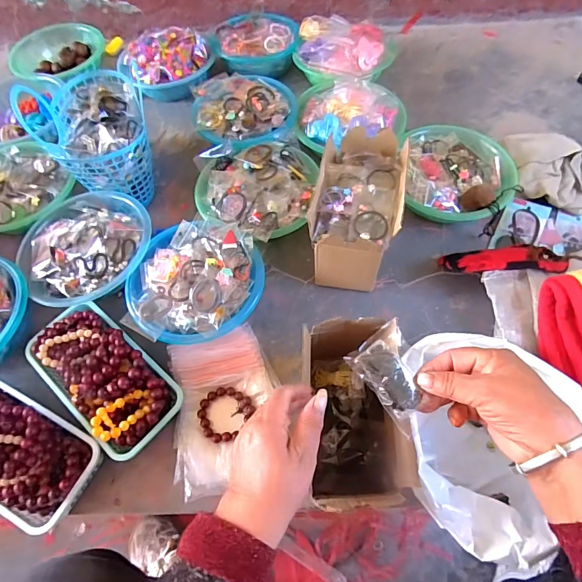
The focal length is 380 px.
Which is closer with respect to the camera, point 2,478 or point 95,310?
point 2,478

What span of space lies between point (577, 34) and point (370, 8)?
1.890 feet

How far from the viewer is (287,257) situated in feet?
2.41

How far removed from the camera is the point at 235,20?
1007 millimetres

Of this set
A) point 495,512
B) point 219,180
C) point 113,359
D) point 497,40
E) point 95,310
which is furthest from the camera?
point 497,40

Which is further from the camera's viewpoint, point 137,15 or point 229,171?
point 137,15

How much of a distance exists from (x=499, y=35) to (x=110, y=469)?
1387 mm

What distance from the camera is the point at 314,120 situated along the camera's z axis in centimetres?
80.0

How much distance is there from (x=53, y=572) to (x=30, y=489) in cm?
25.9

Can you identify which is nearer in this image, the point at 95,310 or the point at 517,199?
the point at 95,310

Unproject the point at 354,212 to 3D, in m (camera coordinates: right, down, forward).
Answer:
(0.093, -0.116, 0.566)

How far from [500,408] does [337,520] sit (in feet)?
1.72

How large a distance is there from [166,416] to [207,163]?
0.47m

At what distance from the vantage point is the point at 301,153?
738 mm

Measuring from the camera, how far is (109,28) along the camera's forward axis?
1.08 meters

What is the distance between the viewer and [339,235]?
1.814 ft

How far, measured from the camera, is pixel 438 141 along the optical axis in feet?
2.60

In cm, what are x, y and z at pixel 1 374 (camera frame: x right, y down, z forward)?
(-48.0, 13.9, 63.8)

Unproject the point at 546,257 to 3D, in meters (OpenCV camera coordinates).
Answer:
(0.414, -0.054, 0.622)

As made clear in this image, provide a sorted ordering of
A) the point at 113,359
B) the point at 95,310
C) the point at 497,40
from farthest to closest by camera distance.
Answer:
1. the point at 497,40
2. the point at 95,310
3. the point at 113,359

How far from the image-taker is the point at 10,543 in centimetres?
72.6

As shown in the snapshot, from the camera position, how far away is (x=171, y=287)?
61.9 cm

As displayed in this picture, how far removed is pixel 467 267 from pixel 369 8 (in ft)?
2.85
